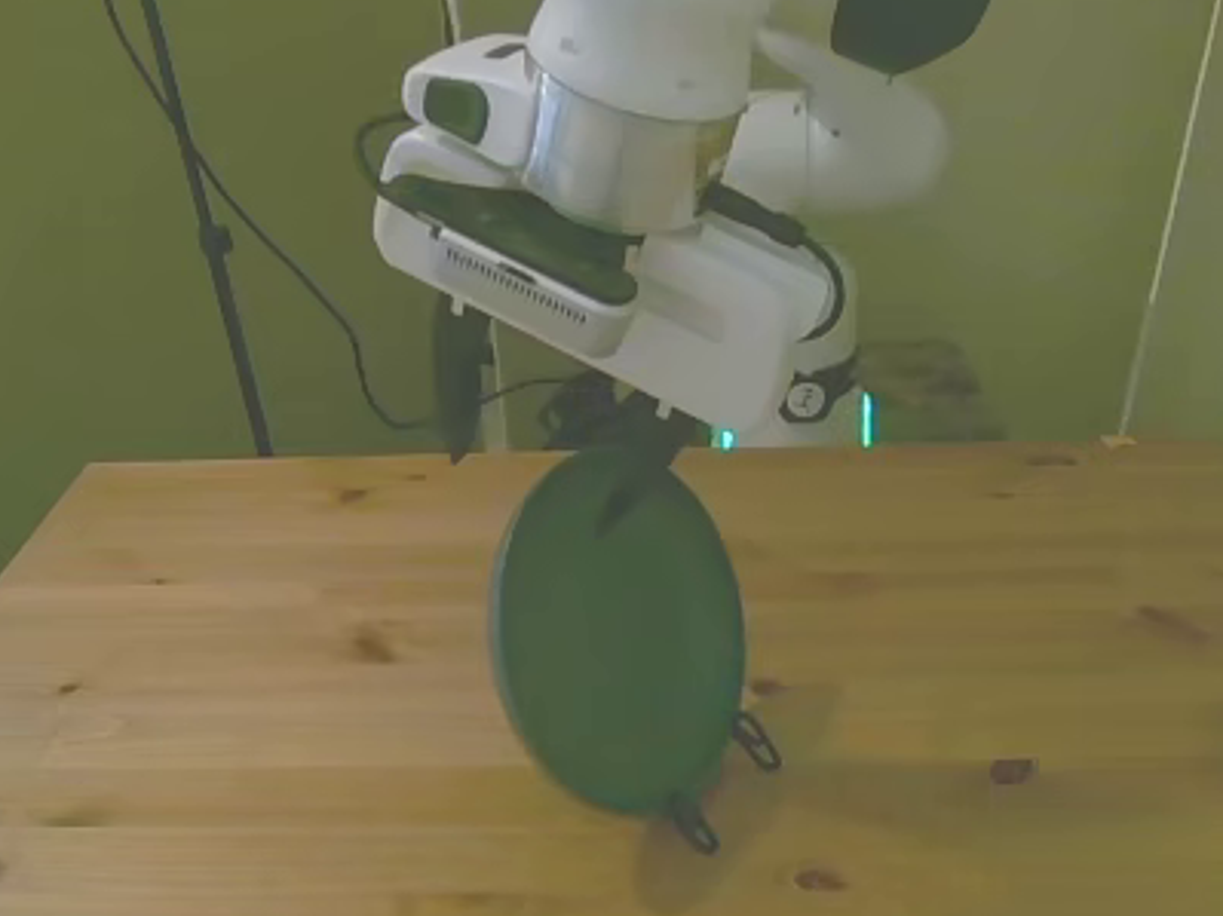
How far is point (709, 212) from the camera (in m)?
0.478
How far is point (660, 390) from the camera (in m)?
0.517
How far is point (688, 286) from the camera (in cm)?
48.4
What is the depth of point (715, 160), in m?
0.464
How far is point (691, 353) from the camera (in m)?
0.500
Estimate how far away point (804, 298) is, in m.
0.480
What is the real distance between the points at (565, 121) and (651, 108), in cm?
3.3
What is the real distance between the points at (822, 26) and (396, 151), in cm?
18.3
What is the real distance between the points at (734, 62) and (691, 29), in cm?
2.8
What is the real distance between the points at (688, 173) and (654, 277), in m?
0.050
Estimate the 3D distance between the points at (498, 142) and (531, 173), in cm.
2.0
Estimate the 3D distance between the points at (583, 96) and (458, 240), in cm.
11.0
